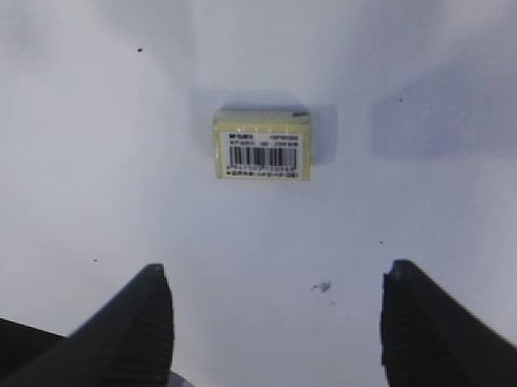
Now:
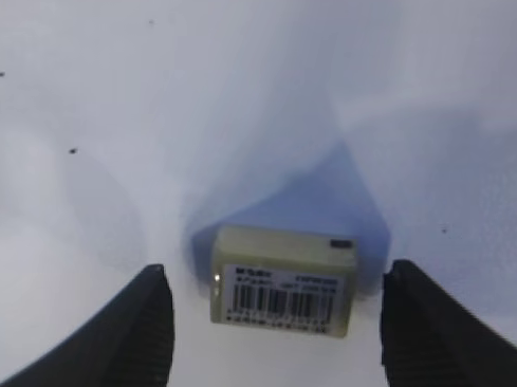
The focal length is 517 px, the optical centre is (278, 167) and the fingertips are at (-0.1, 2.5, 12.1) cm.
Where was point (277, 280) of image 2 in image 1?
[257, 140]
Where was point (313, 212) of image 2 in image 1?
[283, 93]
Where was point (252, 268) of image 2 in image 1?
[240, 133]
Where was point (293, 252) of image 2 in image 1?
[269, 120]
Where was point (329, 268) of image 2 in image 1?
[292, 129]
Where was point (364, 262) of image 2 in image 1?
[316, 125]
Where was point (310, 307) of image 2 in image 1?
[281, 158]
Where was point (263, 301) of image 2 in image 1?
[250, 158]
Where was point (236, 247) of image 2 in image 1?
[228, 121]
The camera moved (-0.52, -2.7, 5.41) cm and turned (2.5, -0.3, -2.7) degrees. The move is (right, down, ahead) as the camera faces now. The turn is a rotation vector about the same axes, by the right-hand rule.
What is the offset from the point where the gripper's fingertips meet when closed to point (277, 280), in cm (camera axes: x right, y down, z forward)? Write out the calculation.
Same point in image 1: (257, 140)
Lens distortion: small
Corrected for the turn = (257, 140) rotated by (-2.5, 0.3, 2.7) degrees = (260, 162)
Parallax in y = 162 - 280 = -118 px
Pixels from centre = 162 - 167 = -5 px
Depth = (focal length * move down - pixels from centre * move ahead) / parallax = (517 * (-2.7) - (-5) * 5.41) / (-118) = (-1395.9 - (-27.05)) / (-118) = -1368.85 / (-118) = 11.6 cm
Right of the camera = (x - centre x) * depth / focal length = (277 - 278) * 11.6 / 517 = 0.0 cm
Down from the camera = (y - centre y) * depth / focal length = (280 - 167) * 11.6 / 517 = 2.5 cm
Offset = (right, down, depth) - fingertips = (0.0, 2.5, 11.6) - (-0.1, 2.5, 12.1) = (0.1, 0.0, -0.5) cm
Would the fingertips close on that exact spot? yes
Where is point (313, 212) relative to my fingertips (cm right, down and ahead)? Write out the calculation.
Same point in image 1: (283, 93)
Lens distortion: small
Corrected for the turn = (283, 93) rotated by (-2.5, 0.3, 2.7) degrees = (289, 116)
Parallax in y = 116 - 212 = -96 px
Pixels from centre = 116 - 167 = -51 px
Depth = (focal length * move down - pixels from centre * move ahead) / parallax = (517 * (-2.7) - (-51) * 5.41) / (-96) = (-1395.9 - (-275.91)) / (-96) = -1119.99 / (-96) = 11.7 cm
Right of the camera = (x - centre x) * depth / focal length = (313 - 278) * 11.7 / 517 = 0.8 cm
Down from the camera = (y - centre y) * depth / focal length = (212 - 167) * 11.7 / 517 = 1.0 cm
Offset = (right, down, depth) - fingertips = (0.8, 1.0, 11.7) - (-0.1, 2.5, 12.1) = (0.9, -1.5, -0.4) cm
Would the fingertips close on that exact spot? maybe
